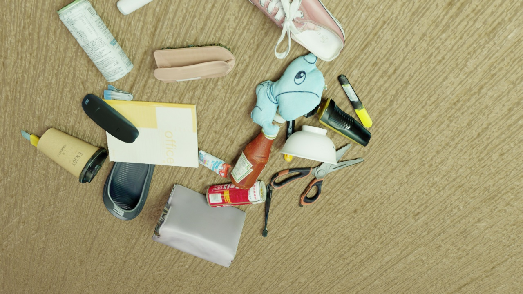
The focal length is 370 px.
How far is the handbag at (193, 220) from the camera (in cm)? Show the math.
Edge pixels: (162, 211), (239, 241)
True span parallel to the image plane ≈ 20.0 cm
Span in the image = √((239 - 162)² + (241 - 211)²) = 83 px
Depth = focal length × true span / span in the image = 370 × 20.0 / 83 = 89.2 cm
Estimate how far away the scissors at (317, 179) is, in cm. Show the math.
Edge pixels: (266, 199), (363, 159)
True span parallel to the image plane ≈ 23.8 cm
Span in the image = √((363 - 266)² + (199 - 159)²) = 105 px
Depth = focal length × true span / span in the image = 370 × 23.8 / 105 = 83.9 cm
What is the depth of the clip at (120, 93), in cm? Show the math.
Edge pixels: (103, 93), (133, 95)
True span parallel to the image plane ≈ 6.1 cm
Span in the image = √((133 - 103)² + (95 - 93)²) = 30 px
Depth = focal length × true span / span in the image = 370 × 6.1 / 30 = 75.2 cm
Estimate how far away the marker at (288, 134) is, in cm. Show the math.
Edge pixels: (291, 121), (287, 161)
True span parallel to the image plane ≈ 8.6 cm
Span in the image = √((291 - 287)² + (161 - 121)²) = 40 px
Depth = focal length × true span / span in the image = 370 × 8.6 / 40 = 79.5 cm
